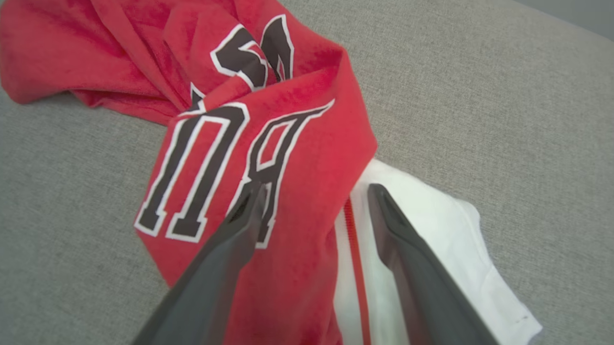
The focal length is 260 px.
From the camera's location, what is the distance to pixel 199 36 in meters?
0.131

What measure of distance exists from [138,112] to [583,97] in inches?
13.82

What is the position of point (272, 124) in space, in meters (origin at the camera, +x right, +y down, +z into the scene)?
(-0.014, -0.020, 0.106)

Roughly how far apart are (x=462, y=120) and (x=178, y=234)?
7.70 inches

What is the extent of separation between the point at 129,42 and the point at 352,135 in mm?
150

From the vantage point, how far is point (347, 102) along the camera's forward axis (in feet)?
0.330

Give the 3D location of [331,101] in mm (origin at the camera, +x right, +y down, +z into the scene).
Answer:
(10, -29, 103)

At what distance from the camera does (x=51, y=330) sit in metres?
0.139

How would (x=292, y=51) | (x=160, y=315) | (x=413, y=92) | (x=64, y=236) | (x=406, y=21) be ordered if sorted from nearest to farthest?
(x=160, y=315)
(x=292, y=51)
(x=64, y=236)
(x=413, y=92)
(x=406, y=21)

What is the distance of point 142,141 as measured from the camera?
16.4cm

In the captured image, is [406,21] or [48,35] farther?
[406,21]

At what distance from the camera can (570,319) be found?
154 millimetres

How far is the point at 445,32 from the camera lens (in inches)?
8.45

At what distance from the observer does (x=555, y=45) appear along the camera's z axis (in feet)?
0.742

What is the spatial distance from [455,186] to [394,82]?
0.086 meters

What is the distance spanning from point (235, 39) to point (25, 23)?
0.137 meters

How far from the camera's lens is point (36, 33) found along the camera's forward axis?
145 millimetres

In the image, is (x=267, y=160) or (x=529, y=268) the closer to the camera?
(x=267, y=160)

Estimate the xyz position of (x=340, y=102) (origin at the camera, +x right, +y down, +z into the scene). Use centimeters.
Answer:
(1.3, -2.8, 10.0)

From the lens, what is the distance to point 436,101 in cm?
18.9

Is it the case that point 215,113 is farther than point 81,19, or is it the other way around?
point 81,19

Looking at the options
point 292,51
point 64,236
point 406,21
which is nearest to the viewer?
point 292,51

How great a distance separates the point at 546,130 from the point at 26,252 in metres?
0.365
